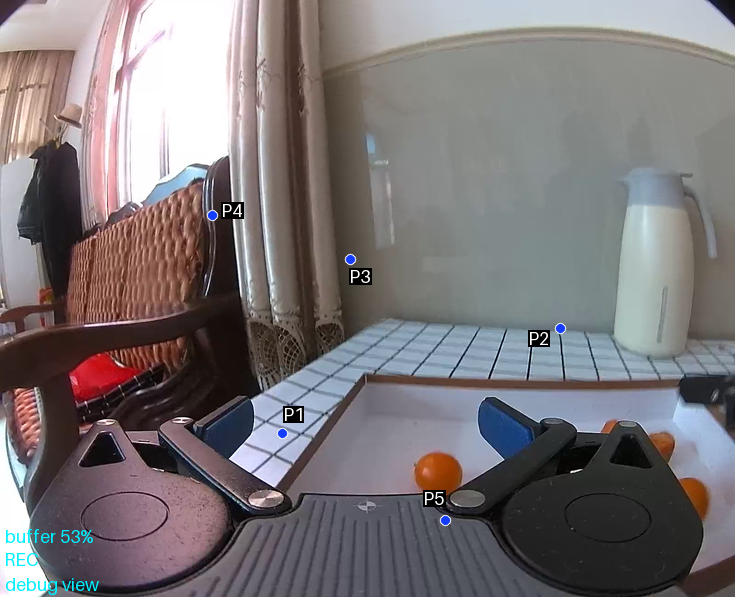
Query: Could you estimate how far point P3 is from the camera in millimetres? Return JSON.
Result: {"value_mm": 711}
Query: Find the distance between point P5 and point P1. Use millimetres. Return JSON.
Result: {"value_mm": 281}
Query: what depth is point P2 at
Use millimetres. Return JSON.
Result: {"value_mm": 538}
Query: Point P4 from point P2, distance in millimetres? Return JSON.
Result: {"value_mm": 740}
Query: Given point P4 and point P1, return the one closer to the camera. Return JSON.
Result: {"value": "point P1"}
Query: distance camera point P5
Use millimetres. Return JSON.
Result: {"value_mm": 56}
